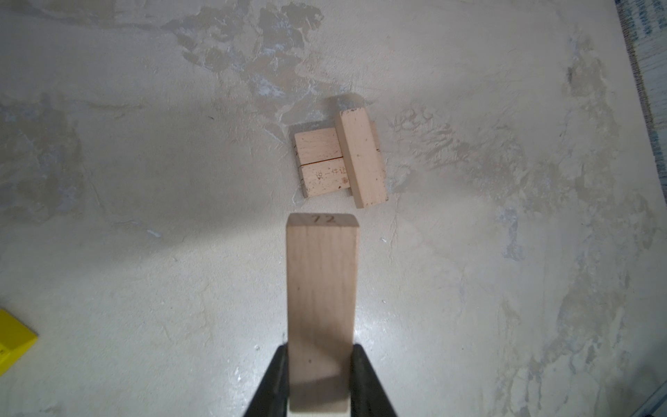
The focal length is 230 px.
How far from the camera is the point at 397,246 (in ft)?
0.74

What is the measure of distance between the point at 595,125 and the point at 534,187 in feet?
0.48

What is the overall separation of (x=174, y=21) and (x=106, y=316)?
212mm

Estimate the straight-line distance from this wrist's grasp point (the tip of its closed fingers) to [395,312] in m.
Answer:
0.15

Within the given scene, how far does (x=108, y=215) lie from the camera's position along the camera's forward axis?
0.545ft

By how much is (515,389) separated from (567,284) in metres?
0.13

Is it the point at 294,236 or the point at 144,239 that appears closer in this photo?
the point at 294,236

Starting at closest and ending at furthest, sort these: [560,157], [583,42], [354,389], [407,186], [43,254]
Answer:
1. [354,389]
2. [43,254]
3. [407,186]
4. [560,157]
5. [583,42]

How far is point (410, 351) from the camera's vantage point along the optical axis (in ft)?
0.73

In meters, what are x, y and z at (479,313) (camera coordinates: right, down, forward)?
(0.168, 0.111, 0.245)

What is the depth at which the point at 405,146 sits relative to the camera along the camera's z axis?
0.23m

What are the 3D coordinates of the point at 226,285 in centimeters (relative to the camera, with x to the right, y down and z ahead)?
(-7.3, 6.2, 18.3)

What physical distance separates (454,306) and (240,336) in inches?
8.14

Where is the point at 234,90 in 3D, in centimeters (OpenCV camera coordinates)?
(-7.1, -8.5, 19.4)

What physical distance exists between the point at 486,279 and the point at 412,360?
115 mm

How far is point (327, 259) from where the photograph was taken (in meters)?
0.08

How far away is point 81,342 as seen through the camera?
15.7 centimetres

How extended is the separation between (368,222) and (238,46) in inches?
7.16

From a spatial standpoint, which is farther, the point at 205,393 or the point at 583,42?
the point at 583,42

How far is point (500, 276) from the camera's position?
25.6 centimetres

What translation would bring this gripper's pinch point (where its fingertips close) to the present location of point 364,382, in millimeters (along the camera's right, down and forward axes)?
(14, -1, -25)

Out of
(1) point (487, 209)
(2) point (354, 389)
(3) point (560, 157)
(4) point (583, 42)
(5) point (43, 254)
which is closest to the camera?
(2) point (354, 389)

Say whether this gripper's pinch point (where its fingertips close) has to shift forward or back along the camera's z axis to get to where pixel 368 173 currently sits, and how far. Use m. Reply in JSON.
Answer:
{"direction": "forward", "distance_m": 0.096}

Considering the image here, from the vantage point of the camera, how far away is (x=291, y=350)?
0.09 meters

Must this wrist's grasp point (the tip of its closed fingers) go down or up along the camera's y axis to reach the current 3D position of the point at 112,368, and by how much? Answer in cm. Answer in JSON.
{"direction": "down", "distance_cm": 5.8}

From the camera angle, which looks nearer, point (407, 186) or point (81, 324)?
point (81, 324)

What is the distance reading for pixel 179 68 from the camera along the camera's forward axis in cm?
18.4
